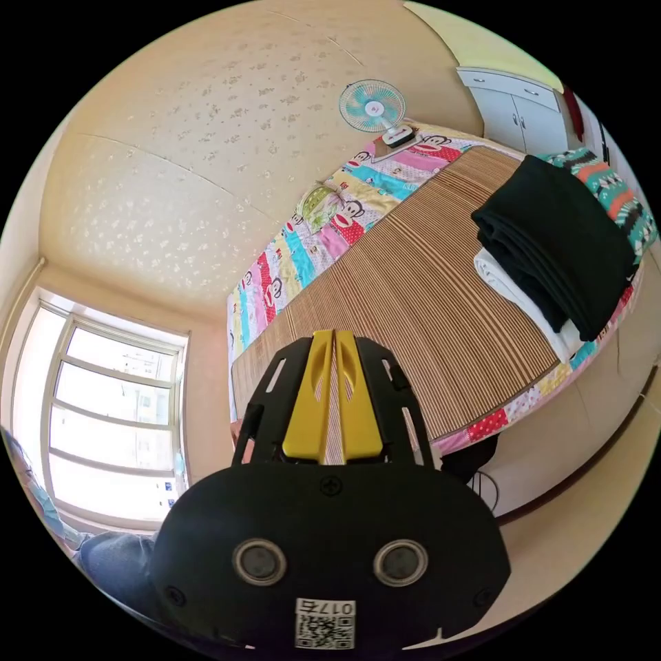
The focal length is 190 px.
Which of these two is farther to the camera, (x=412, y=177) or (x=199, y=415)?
(x=199, y=415)

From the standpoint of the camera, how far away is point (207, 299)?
6.301 feet

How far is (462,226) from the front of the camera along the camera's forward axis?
524 millimetres

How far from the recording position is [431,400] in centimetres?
50.4

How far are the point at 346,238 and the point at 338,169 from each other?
807 mm

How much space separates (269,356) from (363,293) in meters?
0.674

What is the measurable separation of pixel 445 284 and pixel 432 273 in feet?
0.218

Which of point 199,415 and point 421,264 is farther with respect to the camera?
point 199,415

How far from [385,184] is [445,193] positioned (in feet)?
1.202

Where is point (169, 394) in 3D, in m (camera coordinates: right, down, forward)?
(-1.669, 0.575, 1.544)

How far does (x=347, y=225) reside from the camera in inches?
36.53

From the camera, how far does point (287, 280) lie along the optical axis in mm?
1175

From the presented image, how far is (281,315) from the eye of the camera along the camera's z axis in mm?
1119

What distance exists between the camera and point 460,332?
48.9cm

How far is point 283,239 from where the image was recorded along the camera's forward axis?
1.374 m

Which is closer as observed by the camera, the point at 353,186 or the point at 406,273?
the point at 406,273

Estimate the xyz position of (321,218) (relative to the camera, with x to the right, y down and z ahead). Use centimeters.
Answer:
(-4.6, -76.7, 108.5)
